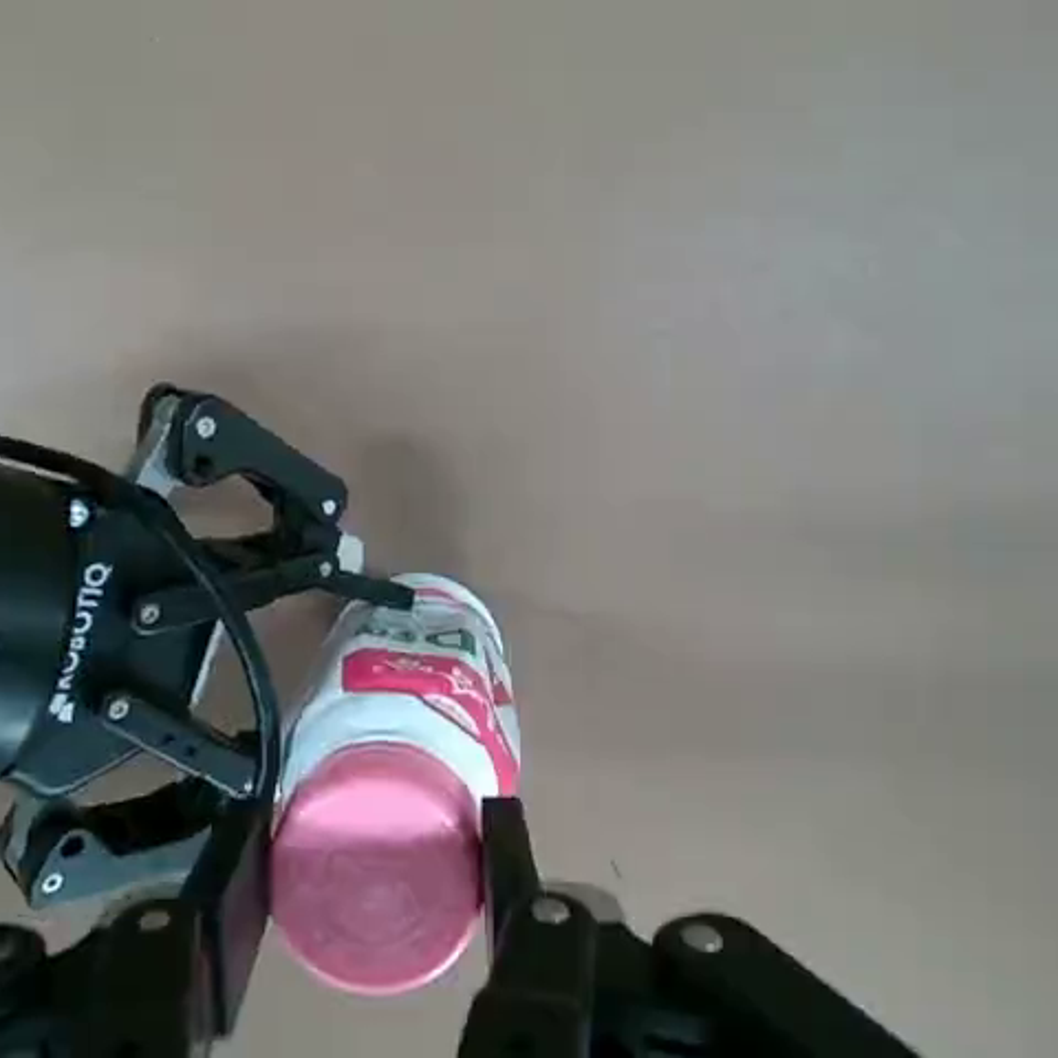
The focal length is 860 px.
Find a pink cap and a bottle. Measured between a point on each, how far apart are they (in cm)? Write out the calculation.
Pink cap: at (375, 847), depth ~ 14.5 cm
Bottle: at (406, 737), depth ~ 16.3 cm
Gap across the image ~ 1.5 cm
Depth gap = 16.3 - 14.5 = 1.8 cm
Straight-line distance = sqrt(gap across the image**2 + depth gap**2) = sqrt(1.5**2 + 1.8**2) = 2.3 cm
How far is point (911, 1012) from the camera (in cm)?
35.9
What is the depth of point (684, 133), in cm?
32.5
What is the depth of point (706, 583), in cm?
34.2
